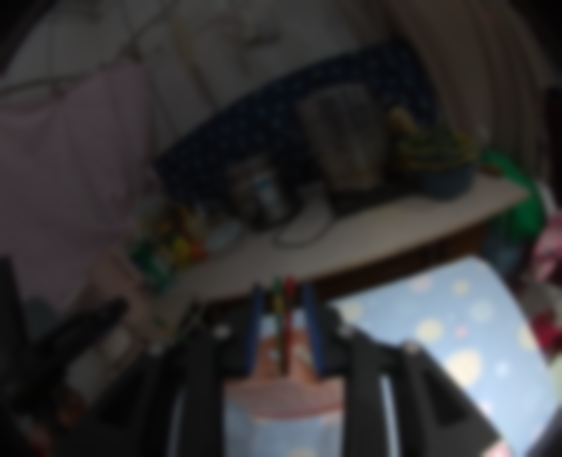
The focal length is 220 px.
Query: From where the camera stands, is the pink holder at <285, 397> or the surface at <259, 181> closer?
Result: the pink holder at <285, 397>
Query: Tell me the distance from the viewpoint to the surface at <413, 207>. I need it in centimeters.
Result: 50.8 cm
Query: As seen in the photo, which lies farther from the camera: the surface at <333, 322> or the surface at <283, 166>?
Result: the surface at <283, 166>
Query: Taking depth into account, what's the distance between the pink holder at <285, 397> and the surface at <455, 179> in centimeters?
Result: 58.5 cm
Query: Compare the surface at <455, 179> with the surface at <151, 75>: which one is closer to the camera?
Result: the surface at <455, 179>
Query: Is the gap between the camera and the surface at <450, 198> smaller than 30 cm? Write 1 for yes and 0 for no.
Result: 0
